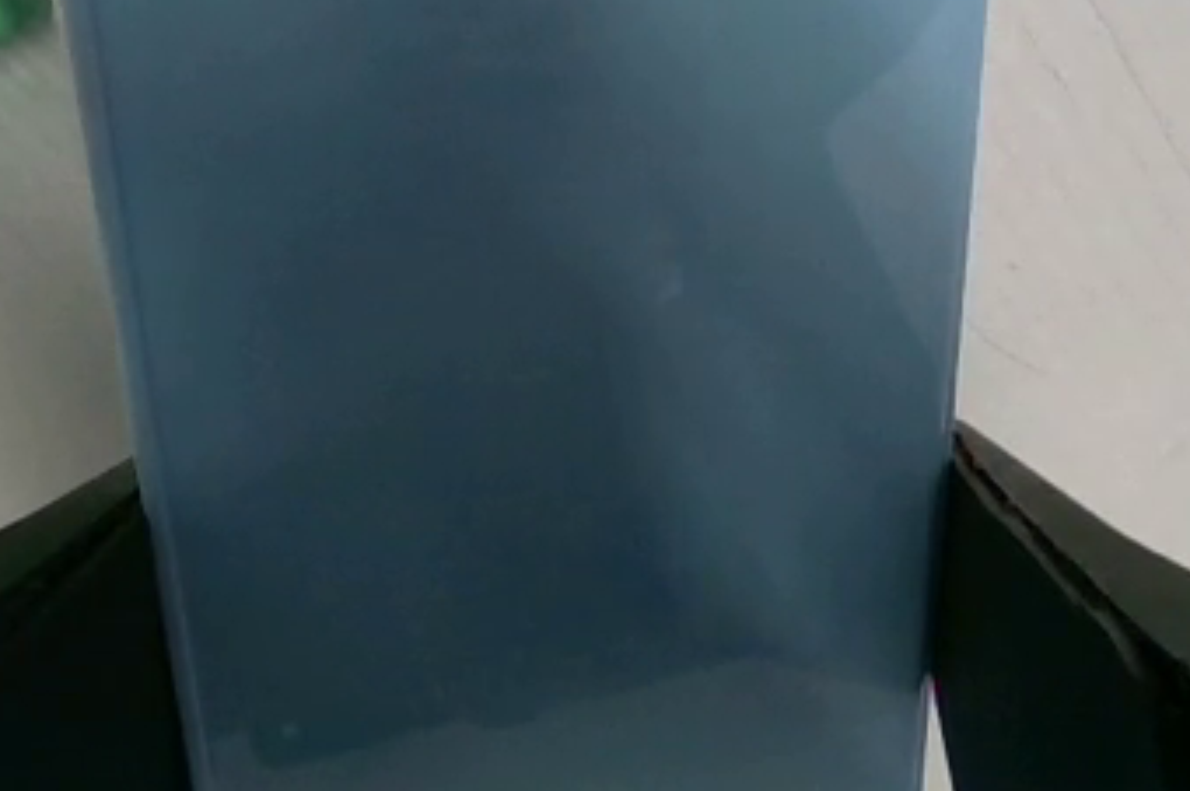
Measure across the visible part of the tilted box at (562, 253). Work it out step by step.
True size ≈ 7.0 cm
Endpoints: (106, 253), (964, 253)
Size in the image = 964 - 106 = 858 px
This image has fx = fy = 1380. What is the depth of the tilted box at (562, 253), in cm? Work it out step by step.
Depth = focal length * true size / size in the image = 1380 * 7.0 / 858 = 11.3 cm
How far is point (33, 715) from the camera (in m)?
0.092
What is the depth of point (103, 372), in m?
0.187
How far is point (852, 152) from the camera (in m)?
0.113
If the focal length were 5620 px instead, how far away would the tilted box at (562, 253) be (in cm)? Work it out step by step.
Depth = focal length * true size / size in the image = 5620 * 7.0 / 858 = 45.9 cm
